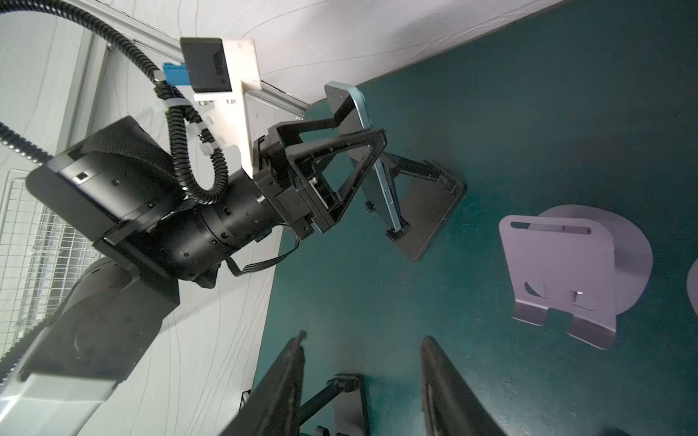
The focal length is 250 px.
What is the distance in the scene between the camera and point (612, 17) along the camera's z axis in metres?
0.20

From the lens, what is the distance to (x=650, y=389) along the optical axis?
0.17 m

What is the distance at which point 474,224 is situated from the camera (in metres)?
0.28

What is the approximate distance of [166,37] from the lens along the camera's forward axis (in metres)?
0.49

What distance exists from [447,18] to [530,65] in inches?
4.63

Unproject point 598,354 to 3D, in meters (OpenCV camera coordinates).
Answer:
(0.193, 0.099, 0.191)

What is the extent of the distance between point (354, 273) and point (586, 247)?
0.32 m

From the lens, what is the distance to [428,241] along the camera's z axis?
0.32 metres

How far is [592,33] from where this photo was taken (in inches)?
8.40

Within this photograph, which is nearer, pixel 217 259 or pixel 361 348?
pixel 217 259

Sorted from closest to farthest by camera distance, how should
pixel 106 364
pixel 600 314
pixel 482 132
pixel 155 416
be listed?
pixel 600 314, pixel 106 364, pixel 482 132, pixel 155 416

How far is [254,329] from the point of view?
2.312 ft

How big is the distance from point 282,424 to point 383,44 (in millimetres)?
434

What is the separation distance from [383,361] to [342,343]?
9.4 centimetres

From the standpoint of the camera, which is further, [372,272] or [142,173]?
[372,272]

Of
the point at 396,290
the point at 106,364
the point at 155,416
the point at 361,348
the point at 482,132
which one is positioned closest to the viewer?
the point at 106,364

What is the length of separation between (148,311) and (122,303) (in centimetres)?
1.6

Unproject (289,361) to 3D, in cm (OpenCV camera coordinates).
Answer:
(-1.8, 4.1, 8.2)

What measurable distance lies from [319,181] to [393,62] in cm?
32.3

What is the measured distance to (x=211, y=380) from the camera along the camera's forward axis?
65.7 centimetres

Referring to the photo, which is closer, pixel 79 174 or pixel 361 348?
pixel 79 174

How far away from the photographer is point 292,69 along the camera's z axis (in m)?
0.52

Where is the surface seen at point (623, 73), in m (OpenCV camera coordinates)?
(0.229, -0.113, 0.194)
